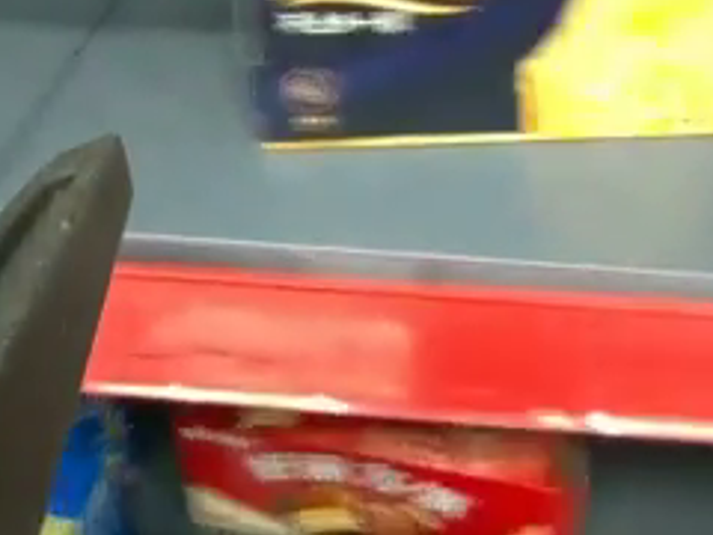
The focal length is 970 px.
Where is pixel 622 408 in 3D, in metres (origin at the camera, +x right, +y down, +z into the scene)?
(0.078, 0.041, 0.283)

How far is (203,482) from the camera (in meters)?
0.657

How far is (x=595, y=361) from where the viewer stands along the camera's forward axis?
0.919 ft

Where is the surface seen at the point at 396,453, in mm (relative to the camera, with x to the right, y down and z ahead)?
(25, 108, 584)

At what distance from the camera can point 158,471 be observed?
70.5cm

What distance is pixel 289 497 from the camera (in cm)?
63.7

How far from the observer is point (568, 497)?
58.3 cm

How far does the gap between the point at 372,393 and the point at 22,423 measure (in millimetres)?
200

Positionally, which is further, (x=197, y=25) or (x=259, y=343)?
(x=197, y=25)

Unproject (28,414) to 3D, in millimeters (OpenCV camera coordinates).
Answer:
(-31, 14, 96)

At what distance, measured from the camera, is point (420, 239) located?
291 millimetres

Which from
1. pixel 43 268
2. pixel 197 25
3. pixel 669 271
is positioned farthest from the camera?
pixel 197 25

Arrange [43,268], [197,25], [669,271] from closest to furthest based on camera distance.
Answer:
[43,268], [669,271], [197,25]

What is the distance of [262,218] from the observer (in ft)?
0.982

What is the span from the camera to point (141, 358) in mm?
296

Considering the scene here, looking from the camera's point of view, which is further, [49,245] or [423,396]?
[423,396]

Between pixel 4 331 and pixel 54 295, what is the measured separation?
0.036 feet

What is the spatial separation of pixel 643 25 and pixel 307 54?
105 millimetres

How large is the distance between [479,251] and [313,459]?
0.348 m

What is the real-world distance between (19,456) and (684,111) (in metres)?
0.275

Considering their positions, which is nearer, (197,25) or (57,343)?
(57,343)

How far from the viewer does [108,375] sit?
11.73 inches

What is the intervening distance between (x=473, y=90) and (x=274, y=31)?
0.216ft
